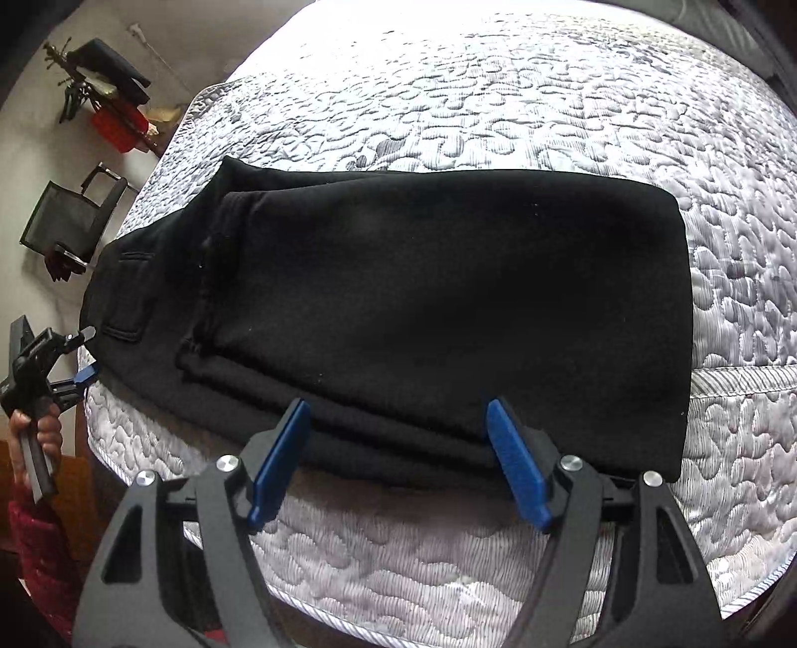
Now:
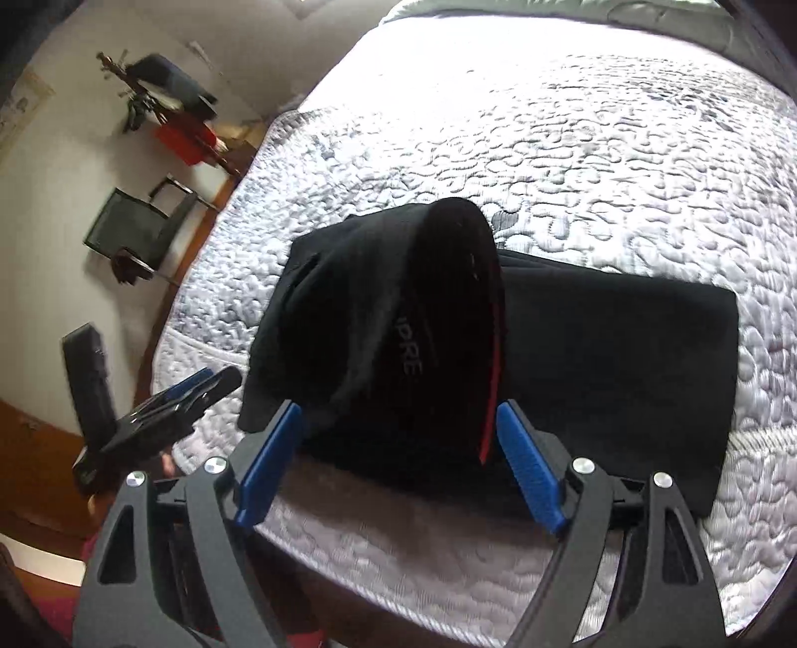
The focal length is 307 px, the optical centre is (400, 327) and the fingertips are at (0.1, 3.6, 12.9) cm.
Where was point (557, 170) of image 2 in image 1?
[455, 97]
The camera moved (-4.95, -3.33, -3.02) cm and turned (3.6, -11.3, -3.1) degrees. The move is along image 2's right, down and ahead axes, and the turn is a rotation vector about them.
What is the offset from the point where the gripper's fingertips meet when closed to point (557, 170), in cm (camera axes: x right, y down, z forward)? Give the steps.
In image 1: (455, 97)
Lens distortion: too large to triangulate
Estimated depth: about 23.6 cm
Right of the camera: about 14.8 cm
Down from the camera: about -14.9 cm
Offset = (right, down, depth) - fingertips = (14.8, -14.9, 23.6) - (0.1, 3.6, 12.9) = (14.7, -18.5, 10.7) cm
Is that point where the fingertips would close? no
